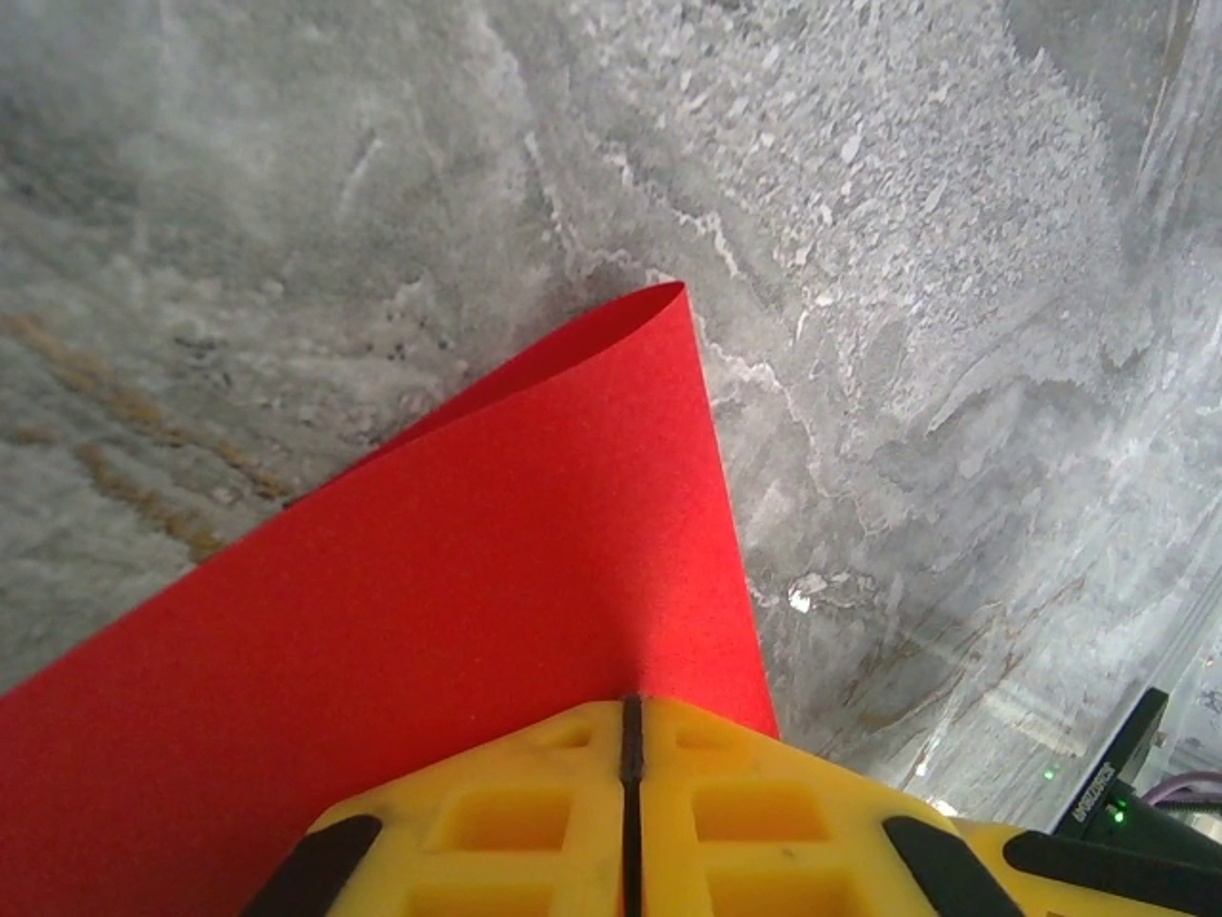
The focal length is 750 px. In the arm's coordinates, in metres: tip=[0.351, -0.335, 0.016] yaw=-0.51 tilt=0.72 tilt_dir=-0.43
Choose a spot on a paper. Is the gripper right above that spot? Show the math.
Paper: at (480, 575)
Where the gripper would land: (618, 731)
Error right in the image ≈ -0.019 m
Error up in the image ≈ 0.033 m
Image right, in the arm's axes = (cos(yaw), sin(yaw)) = (cos(-0.51), sin(-0.51)) = (0.873, -0.488)
Image up, in the arm's axes = (-sin(yaw), cos(yaw)) = (0.488, 0.873)
Move = error right * image right + error up * image up = -0.019 * (0.873, -0.488) + 0.033 * (0.488, 0.873) = (0.000, 0.038) m
Goal = tip + move = (0.351, -0.335) + (0.000, 0.038) = (0.351, -0.297) m
Length of the move = sqrt(0.000^2 + 0.038^2) = 0.038 m
Lined up (within 0.02 m)? 0.038 >= 0.02, so no
